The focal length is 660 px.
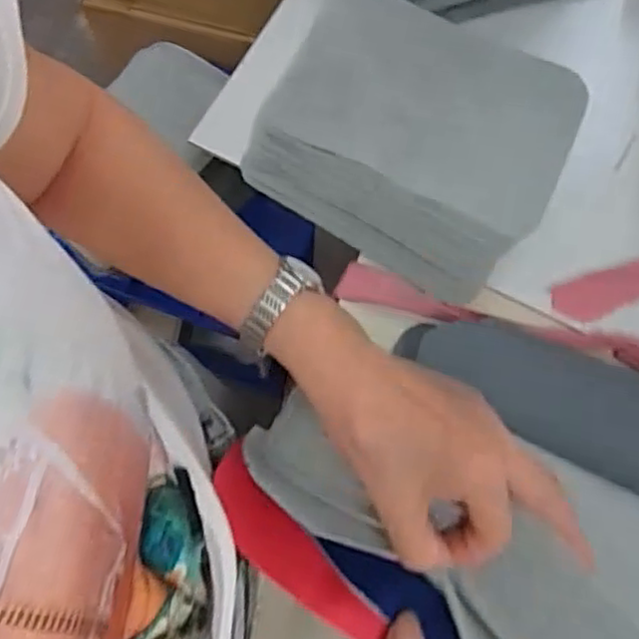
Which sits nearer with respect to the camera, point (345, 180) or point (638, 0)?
point (345, 180)

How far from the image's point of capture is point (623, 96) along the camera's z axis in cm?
57.4

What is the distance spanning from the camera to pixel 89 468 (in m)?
0.195

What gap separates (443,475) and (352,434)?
0.044 m

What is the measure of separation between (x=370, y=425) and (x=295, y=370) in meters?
0.043

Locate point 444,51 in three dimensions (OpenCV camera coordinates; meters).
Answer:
(0.105, -0.227, 0.522)

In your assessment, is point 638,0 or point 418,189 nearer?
point 418,189

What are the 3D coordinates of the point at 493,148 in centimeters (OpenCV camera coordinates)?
(13.8, -13.8, 51.0)

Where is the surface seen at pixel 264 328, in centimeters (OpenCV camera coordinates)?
(-2.7, 0.0, 33.5)

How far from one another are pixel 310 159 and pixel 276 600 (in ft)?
1.024

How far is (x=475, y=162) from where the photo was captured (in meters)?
0.509

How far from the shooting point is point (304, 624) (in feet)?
1.686

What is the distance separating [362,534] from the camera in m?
0.370

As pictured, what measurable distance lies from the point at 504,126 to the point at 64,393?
1.391 feet

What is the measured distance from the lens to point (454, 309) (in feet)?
1.783

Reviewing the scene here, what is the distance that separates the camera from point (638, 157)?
1.862 feet

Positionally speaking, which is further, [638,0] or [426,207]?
[638,0]

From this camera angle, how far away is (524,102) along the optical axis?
51.1cm

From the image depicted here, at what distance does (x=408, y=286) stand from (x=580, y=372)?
0.461ft

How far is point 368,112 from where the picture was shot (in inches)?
20.82

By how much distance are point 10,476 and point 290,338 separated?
17.0cm
